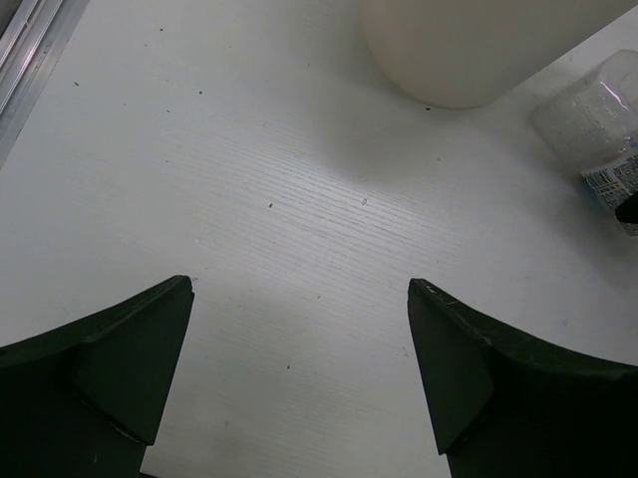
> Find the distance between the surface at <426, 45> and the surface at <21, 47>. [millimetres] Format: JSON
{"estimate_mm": 303}
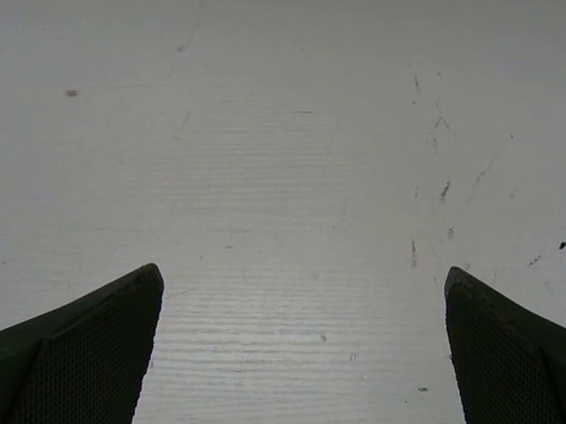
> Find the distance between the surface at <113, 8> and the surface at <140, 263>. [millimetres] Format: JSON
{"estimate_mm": 199}
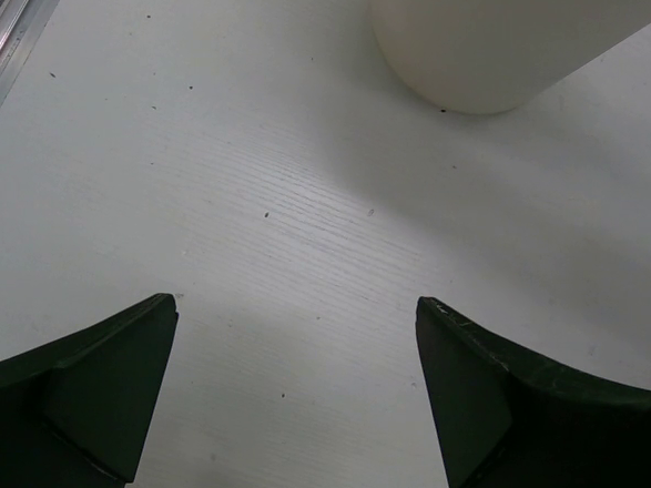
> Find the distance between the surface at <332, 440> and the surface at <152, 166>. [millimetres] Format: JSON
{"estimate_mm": 219}
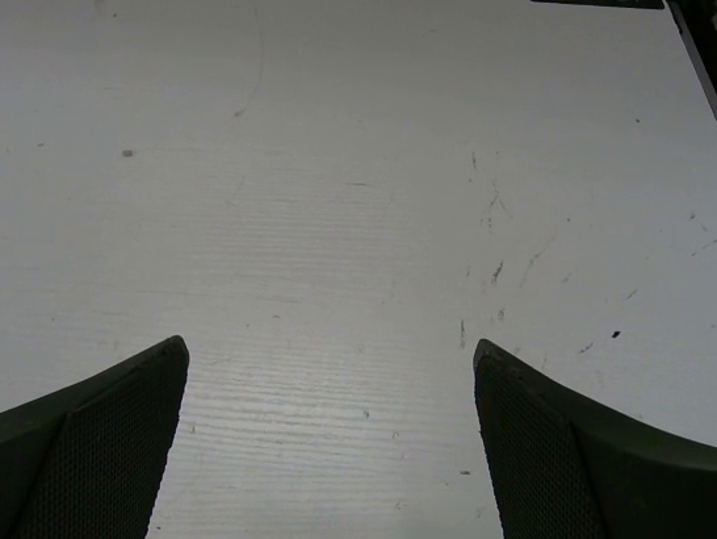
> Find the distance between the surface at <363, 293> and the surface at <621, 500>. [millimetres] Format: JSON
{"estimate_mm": 215}
